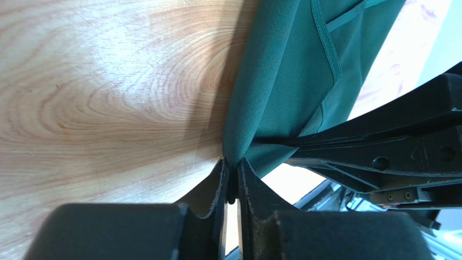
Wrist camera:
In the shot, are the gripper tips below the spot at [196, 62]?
Yes.
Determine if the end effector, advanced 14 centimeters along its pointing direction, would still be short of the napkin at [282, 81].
no
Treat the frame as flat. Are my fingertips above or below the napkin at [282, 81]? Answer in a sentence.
In the frame, the fingertips are below the napkin at [282, 81].
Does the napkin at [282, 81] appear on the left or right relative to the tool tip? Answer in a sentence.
The lateral correction needed for the napkin at [282, 81] is to the right.
